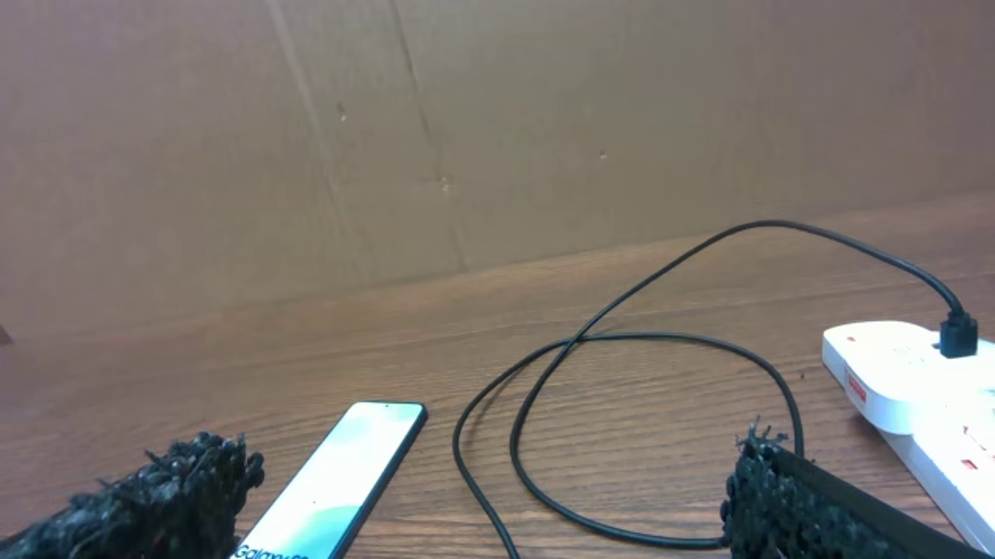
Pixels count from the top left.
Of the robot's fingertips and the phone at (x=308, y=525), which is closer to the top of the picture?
The robot's fingertips.
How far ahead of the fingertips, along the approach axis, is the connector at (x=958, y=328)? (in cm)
15.0 cm.
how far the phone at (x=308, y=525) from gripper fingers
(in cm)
29.4 cm.
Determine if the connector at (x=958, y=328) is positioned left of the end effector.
No.
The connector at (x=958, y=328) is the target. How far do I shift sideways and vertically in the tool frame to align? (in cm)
23.6 cm to the right, 5.8 cm down.
